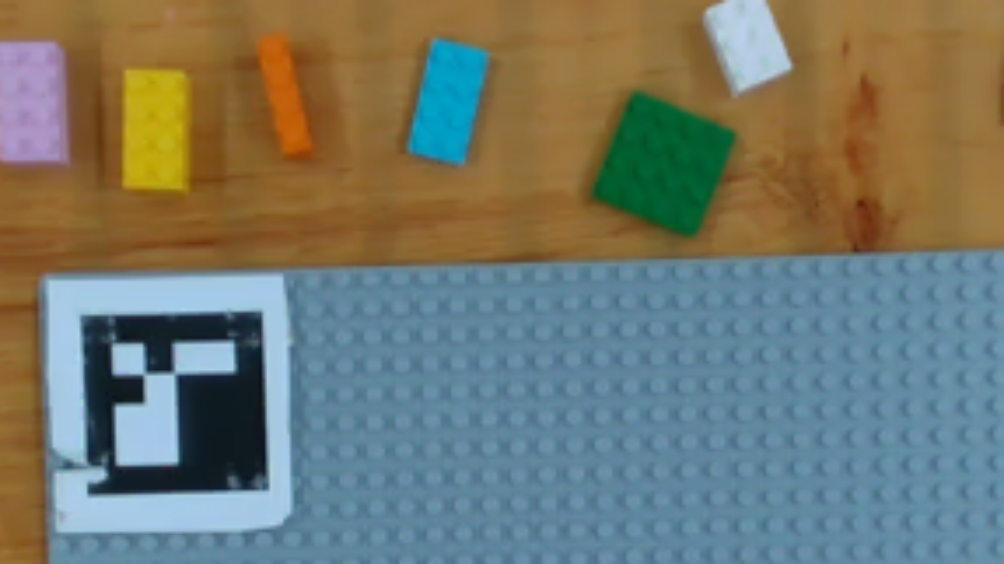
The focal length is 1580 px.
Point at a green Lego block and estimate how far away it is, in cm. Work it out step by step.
Location: (655, 176)
Opposite edges: (644, 215), (684, 114)
Span in the image = sqrt((684 - 644)^2 + (215 - 114)^2) = 109 px
Physical span ≈ 2.9 cm
Distance from the camera = focal length * physical span / span in the image = 1580 * 2.9 / 109 = 42.0 cm
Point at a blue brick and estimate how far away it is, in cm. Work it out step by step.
Location: (456, 71)
Opposite edges: (435, 161), (461, 48)
Span in the image = sqrt((461 - 435)^2 + (161 - 48)^2) = 116 px
Physical span ≈ 3.1 cm
Distance from the camera = focal length * physical span / span in the image = 1580 * 3.1 / 116 = 42.2 cm
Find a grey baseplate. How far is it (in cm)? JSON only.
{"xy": [711, 492], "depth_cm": 43.4}
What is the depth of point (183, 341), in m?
0.430
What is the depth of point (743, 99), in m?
0.435
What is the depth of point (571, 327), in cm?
43.2
